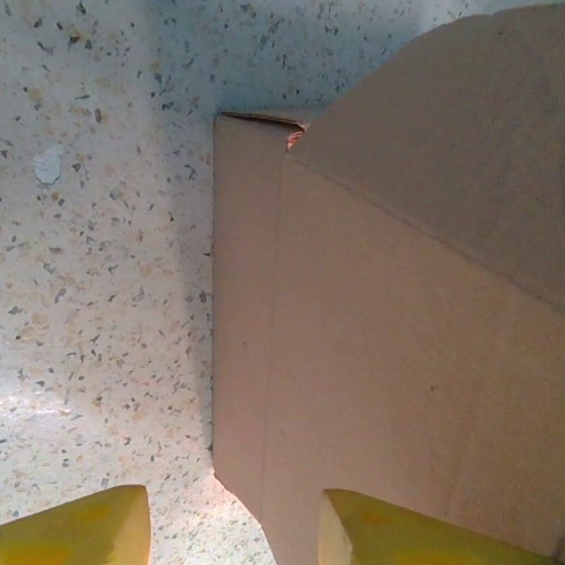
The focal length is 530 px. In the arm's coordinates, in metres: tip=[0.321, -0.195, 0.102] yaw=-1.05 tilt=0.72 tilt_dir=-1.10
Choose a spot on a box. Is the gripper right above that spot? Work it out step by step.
Box: pixel (398, 279)
Where the gripper would land: (33, 326)
Offset right in the picture ≈ 0.041 m
Offset up in the picture ≈ 0.033 m
Picture right, in the arm's axes = (cos(yaw), sin(yaw)) = (cos(-1.05), sin(-1.05)) = (0.498, -0.867)
Picture up, in the arm's axes = (-sin(yaw), cos(yaw)) = (0.867, 0.498)
Move = offset right · picture right + offset up · picture up = 0.041 · (0.498, -0.867) + 0.033 · (0.867, 0.498) = (0.049, -0.019) m
Goal = tip + move = (0.321, -0.195) + (0.049, -0.019) = (0.370, -0.214) m
Distance to move = √(0.049² + (-0.019)²) = 0.053 m
Lined up (within 0.02 m)? 0.053 ≥ 0.02, so no
